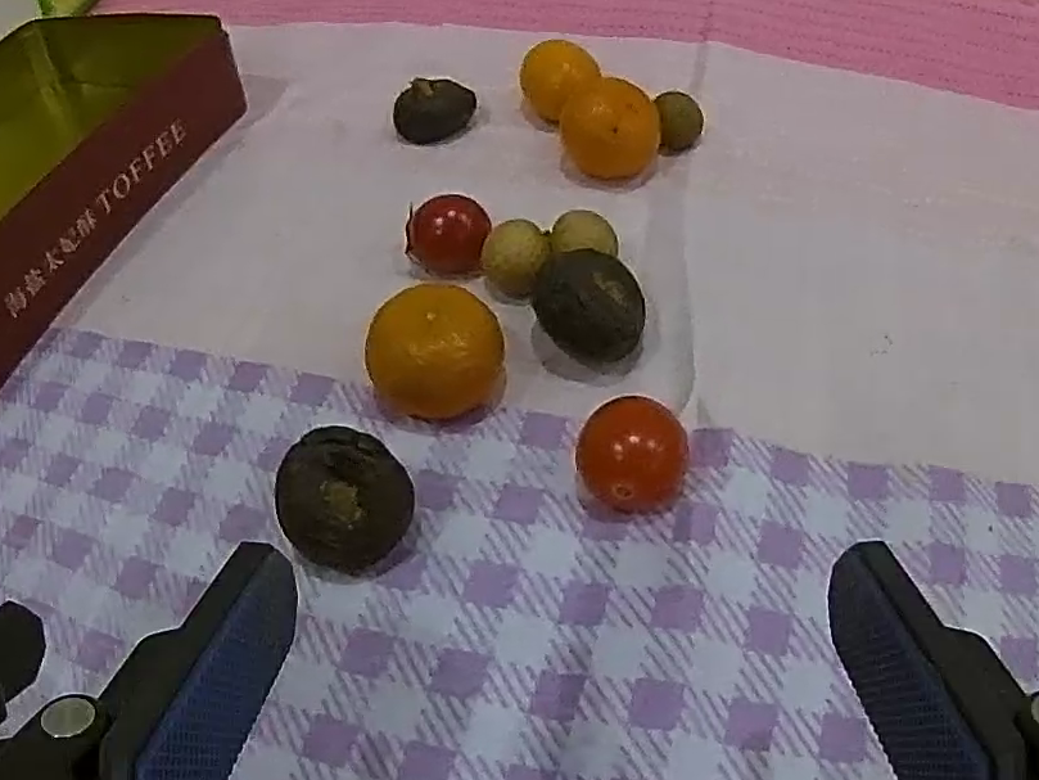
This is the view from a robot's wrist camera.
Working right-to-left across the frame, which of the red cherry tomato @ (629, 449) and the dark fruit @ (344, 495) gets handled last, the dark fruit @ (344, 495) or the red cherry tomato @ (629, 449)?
the dark fruit
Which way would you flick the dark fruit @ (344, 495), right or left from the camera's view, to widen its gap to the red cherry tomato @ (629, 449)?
left
